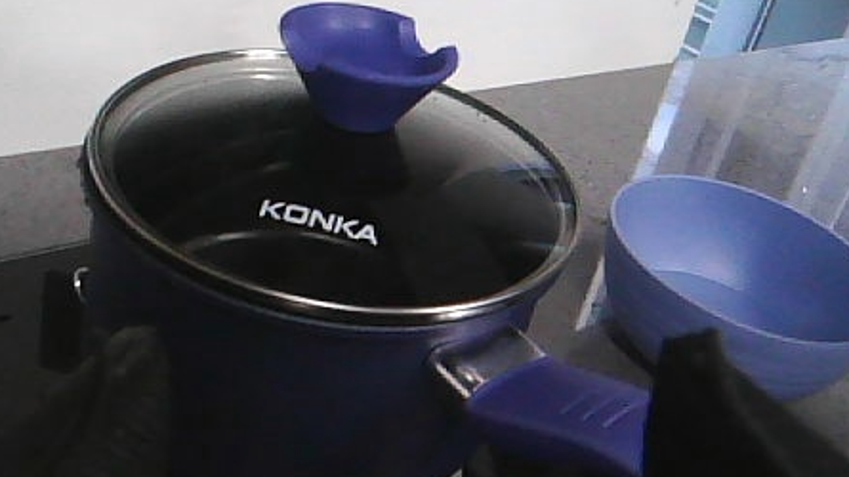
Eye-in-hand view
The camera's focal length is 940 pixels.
Advance the TCP 30 cm along its approach direction: would it remain short of the pot at <336, 235>? Write 1 for yes and 0 for no.
0
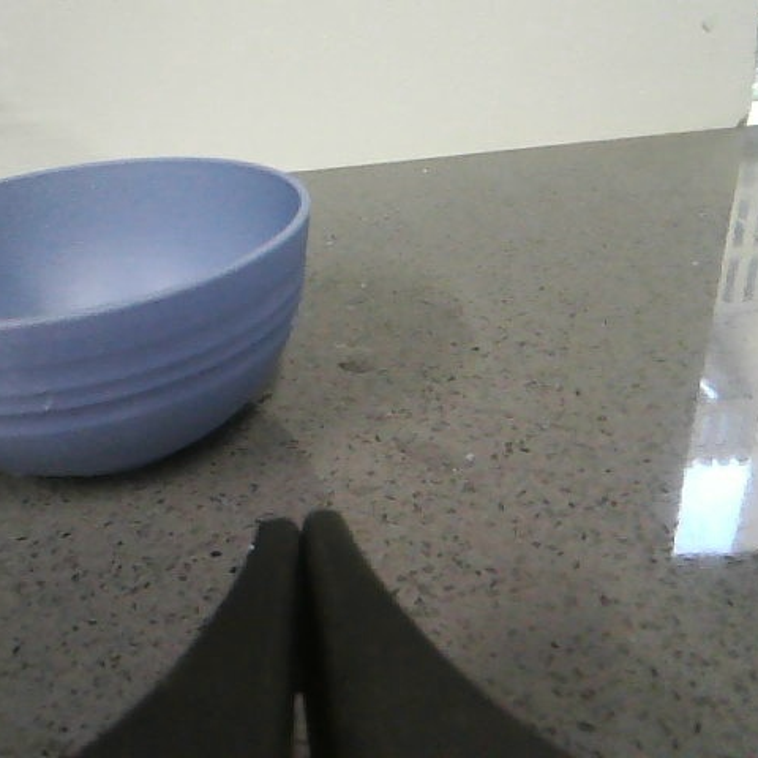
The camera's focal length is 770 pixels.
Advance the TCP 3 cm along its approach direction: would it remain short of the periwinkle bowl at <65, 322>? Write 1 for yes and 0 for no.
1
